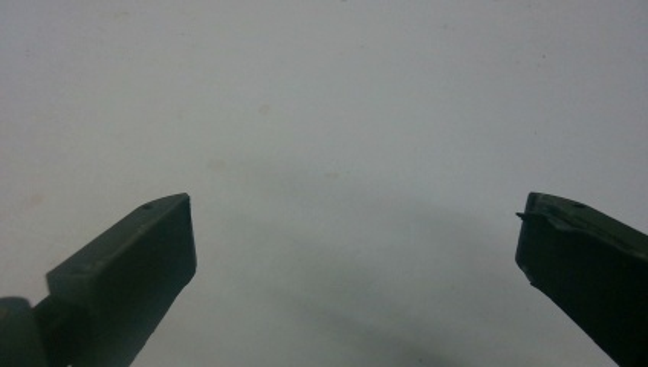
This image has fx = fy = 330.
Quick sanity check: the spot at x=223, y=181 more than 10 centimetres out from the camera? Yes.
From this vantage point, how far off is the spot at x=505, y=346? 11.9 centimetres.
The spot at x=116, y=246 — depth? 6.4 centimetres.
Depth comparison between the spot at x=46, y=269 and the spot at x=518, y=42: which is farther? The spot at x=518, y=42.
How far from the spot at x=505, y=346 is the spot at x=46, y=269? 18.6 centimetres.
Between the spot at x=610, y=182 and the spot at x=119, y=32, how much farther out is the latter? 8.0 centimetres.
